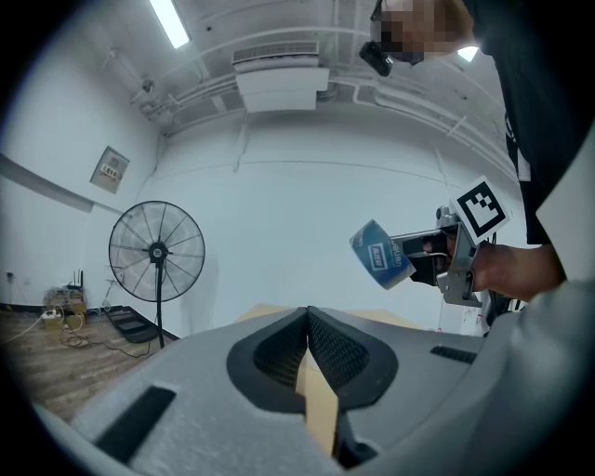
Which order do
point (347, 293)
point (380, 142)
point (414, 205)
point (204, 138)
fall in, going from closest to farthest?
point (347, 293) → point (414, 205) → point (380, 142) → point (204, 138)

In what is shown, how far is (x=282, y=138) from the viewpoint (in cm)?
144.2

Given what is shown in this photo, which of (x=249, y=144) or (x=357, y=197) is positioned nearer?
(x=357, y=197)

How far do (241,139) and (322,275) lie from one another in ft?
5.83

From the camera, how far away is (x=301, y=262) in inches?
46.03

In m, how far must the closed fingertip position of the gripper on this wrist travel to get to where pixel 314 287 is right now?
1.08

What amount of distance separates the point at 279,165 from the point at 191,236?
1066 millimetres

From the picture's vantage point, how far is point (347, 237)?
3.901 feet

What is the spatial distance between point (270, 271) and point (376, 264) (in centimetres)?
110.8

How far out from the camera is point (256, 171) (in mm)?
1365

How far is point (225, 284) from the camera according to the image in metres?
1.16

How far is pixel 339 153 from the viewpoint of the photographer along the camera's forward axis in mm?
1362

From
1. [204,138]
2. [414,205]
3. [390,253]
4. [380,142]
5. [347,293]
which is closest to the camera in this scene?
[390,253]

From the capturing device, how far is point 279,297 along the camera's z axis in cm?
112.5

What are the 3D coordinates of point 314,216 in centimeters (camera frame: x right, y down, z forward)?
(13.0, -19.9, 123.9)

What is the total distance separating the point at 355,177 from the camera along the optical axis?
1299 mm

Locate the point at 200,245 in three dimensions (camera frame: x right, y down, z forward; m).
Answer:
(-0.831, 0.062, 1.029)

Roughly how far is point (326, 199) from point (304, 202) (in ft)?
0.69

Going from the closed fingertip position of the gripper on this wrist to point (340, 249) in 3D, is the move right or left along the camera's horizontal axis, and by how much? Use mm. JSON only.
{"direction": "right", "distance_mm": 339}

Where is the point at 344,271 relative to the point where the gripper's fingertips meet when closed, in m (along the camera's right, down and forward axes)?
(0.364, 0.229, 1.026)

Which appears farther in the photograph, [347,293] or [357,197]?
[357,197]

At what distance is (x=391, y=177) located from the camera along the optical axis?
1288mm

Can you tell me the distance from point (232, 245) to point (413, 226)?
5.763 ft

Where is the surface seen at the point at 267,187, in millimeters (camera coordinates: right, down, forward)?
(-323, -504, 1319)

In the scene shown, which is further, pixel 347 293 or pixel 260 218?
pixel 260 218

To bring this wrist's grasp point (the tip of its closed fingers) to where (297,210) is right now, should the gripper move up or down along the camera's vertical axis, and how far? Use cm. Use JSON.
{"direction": "up", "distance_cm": 30.6}

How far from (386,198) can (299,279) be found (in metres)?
1.14
